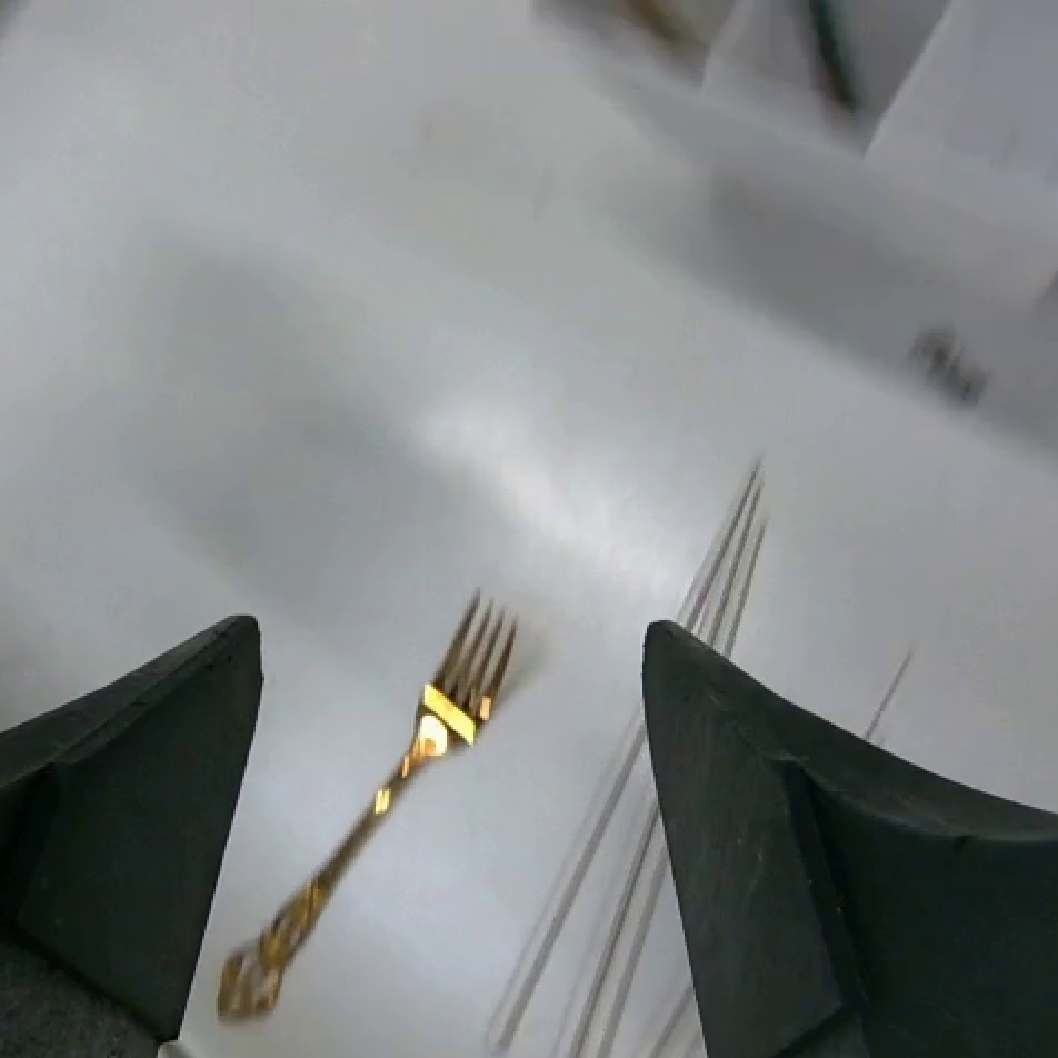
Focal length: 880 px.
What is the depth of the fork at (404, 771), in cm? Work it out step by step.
Actual size ≈ 19.6 cm
Edges: (237, 1019), (508, 617)
Size in the image = √((508 − 237)² + (1019 − 617)²) = 485 px
Depth = focal length × actual size ÷ size in the image = 880 × 19.6 ÷ 485 = 35.6 cm
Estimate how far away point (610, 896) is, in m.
0.31
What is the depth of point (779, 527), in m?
0.31
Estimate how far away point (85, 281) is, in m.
0.45
